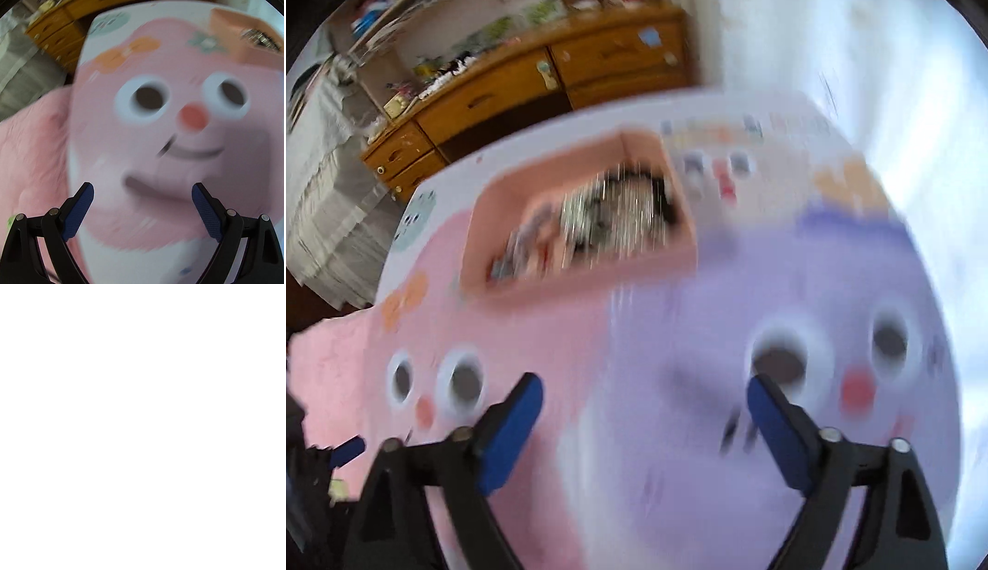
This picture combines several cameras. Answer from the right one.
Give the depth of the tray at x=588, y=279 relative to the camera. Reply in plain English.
Depth: 0.186 meters.
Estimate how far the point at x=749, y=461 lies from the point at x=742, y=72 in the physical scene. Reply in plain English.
Just about 0.494 meters.
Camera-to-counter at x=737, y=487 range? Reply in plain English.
The counter at x=737, y=487 sits about 0.134 meters away.
